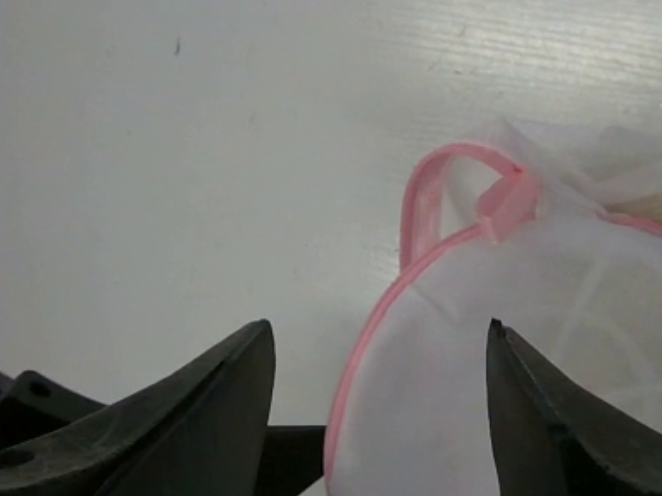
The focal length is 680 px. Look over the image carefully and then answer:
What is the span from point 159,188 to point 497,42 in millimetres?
264

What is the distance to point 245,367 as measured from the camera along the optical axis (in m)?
0.12

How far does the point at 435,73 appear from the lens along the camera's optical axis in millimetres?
356

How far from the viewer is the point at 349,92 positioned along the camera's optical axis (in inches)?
15.29

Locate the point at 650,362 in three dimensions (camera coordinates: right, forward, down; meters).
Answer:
(0.114, 0.230, 0.041)

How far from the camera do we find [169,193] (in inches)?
19.09

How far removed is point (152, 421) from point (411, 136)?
0.976 ft

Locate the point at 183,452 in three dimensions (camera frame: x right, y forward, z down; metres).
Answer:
(-0.020, 0.092, 0.027)

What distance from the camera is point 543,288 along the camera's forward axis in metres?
0.22

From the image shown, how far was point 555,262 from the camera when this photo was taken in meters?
0.22

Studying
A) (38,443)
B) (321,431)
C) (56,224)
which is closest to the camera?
(38,443)

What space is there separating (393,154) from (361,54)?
0.06 m

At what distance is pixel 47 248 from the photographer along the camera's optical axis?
578mm

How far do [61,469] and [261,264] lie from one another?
0.37m

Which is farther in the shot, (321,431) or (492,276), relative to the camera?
(321,431)

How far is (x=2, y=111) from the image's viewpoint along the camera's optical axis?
587 millimetres

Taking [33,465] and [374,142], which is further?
[374,142]

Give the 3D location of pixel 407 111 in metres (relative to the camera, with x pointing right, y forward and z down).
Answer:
(0.042, 0.369, -0.075)

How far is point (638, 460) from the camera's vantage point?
0.07m

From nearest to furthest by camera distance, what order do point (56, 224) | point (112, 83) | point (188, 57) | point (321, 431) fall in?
point (321, 431)
point (188, 57)
point (112, 83)
point (56, 224)

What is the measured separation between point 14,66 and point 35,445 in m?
0.55

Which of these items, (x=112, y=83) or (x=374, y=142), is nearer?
(x=374, y=142)

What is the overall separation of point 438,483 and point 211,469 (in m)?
0.12
